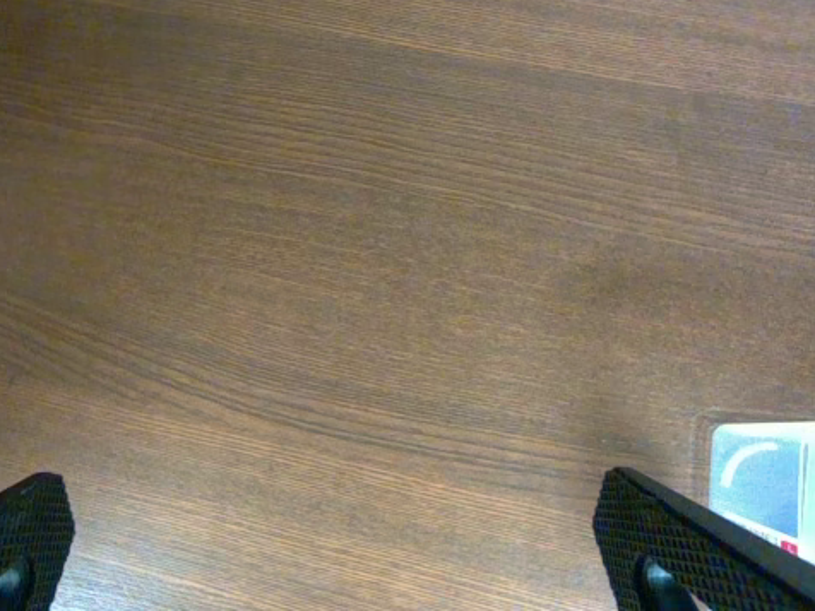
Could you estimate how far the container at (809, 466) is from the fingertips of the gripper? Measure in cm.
24.7 cm

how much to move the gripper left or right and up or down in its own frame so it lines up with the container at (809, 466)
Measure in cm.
20.1 cm right, 9.3 cm down

